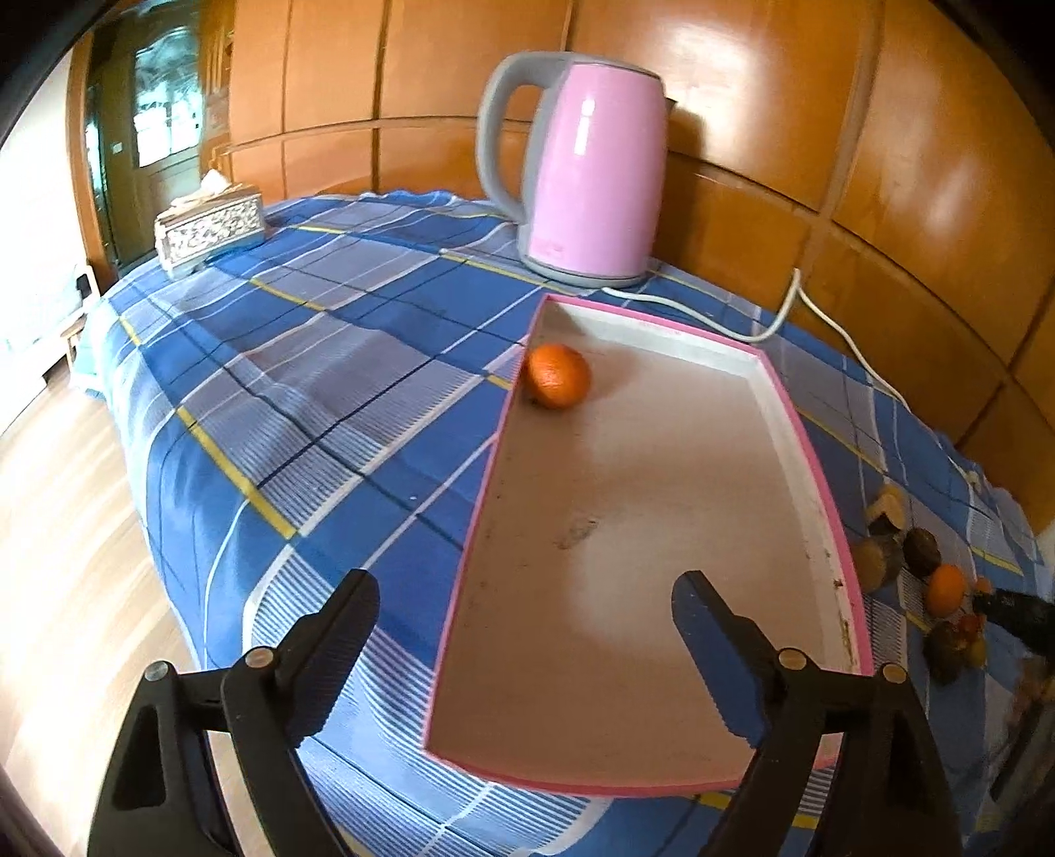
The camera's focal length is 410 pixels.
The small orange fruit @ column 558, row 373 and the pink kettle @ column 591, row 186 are 9 in apart.
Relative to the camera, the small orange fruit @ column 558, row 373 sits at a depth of 9 in.
